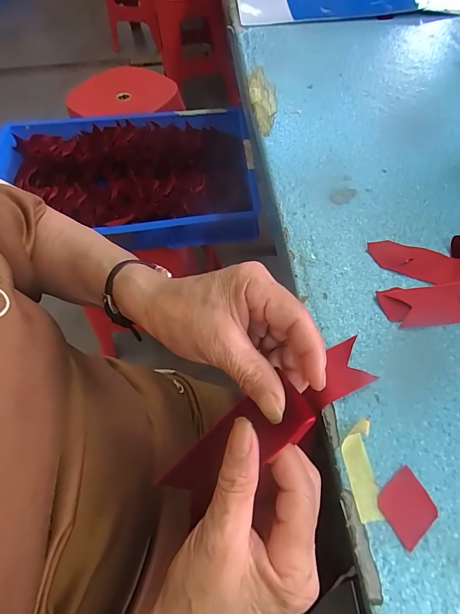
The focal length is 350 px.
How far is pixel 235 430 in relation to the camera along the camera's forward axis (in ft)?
0.660

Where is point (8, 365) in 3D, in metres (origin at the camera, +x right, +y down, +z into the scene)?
(-0.123, 0.031, 0.216)

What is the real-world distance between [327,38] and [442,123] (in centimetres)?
30.3

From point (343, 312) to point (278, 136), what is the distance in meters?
0.284

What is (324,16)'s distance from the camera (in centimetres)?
63.9

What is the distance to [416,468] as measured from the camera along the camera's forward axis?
0.251 meters

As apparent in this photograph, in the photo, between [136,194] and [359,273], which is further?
[136,194]

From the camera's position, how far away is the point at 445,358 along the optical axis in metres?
0.286

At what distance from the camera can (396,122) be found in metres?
0.456

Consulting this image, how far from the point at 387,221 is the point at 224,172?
446 millimetres

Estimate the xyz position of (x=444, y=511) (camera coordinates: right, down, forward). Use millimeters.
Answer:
(147, 136, 238)

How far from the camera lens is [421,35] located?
0.570 meters

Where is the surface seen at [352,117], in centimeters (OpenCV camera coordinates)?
(17.9, -27.6, 46.4)

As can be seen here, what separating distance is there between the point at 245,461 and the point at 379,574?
12.4cm

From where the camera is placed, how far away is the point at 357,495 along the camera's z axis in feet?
0.813

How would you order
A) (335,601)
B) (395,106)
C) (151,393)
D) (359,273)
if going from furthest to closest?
(335,601) > (395,106) > (151,393) > (359,273)

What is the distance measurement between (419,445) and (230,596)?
0.538 feet

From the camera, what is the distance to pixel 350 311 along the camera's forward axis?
12.42 inches

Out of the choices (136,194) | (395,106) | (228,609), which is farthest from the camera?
(136,194)

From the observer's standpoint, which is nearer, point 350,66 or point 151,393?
point 151,393

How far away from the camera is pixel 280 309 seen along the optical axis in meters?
0.204

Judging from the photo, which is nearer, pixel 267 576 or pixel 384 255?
pixel 267 576

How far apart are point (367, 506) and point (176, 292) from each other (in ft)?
0.634
